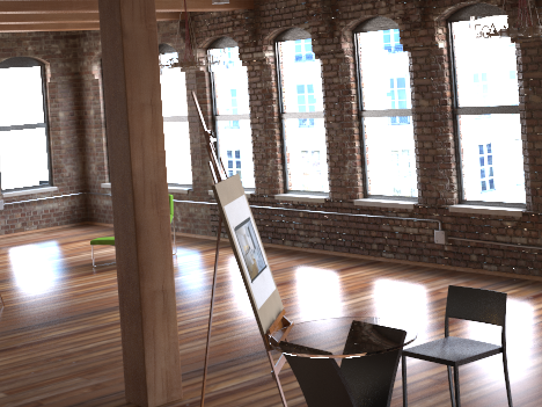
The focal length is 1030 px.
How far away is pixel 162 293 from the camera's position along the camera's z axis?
7224 millimetres

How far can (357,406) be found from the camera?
4931 mm

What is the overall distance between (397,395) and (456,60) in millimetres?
4977

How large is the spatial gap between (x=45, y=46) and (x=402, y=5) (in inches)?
298

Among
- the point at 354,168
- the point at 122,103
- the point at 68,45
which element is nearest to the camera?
the point at 122,103

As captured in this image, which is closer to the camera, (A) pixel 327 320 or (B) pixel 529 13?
(A) pixel 327 320

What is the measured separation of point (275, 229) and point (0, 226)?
5149 millimetres

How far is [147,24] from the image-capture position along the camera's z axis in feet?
23.0

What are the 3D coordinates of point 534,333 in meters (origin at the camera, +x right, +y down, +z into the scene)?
(2.12, 1.03, 8.44)

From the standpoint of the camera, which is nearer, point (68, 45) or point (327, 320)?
point (327, 320)

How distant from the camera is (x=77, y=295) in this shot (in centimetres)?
1133

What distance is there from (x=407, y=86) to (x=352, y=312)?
3.19 meters

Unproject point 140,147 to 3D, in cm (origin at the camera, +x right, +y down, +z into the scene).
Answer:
(-89, -38, 704)

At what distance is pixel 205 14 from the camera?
14020 millimetres

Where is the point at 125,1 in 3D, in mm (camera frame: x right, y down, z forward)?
(-994, -1372, 6900)

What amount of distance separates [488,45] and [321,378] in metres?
3.37

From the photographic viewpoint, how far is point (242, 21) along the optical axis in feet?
43.1

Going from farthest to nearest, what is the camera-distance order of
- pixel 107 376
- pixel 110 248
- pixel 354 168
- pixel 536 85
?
pixel 110 248, pixel 354 168, pixel 536 85, pixel 107 376

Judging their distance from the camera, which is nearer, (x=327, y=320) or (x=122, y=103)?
(x=327, y=320)

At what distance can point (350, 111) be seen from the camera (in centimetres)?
1223

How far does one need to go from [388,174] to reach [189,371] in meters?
4.74

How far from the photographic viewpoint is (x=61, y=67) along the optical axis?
55.1 ft

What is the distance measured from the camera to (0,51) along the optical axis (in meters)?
16.1
